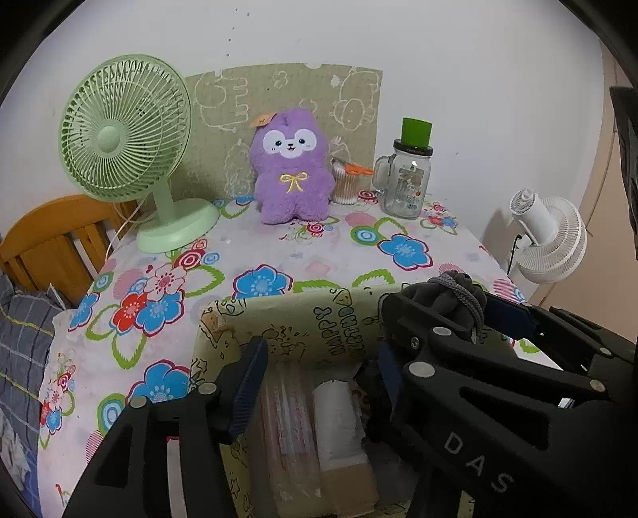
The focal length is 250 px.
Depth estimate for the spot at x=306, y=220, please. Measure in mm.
Its depth is about 411 mm.

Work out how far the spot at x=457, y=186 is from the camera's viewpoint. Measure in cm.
Roughly 55.2 cm.

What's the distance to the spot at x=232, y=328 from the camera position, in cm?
I'd say 15.3 cm.

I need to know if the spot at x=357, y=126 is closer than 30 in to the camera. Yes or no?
Yes.

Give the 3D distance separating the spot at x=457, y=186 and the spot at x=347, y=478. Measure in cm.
Around 67.4 cm, point to point.

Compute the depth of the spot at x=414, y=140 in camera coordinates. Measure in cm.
34.2 cm, roughly.

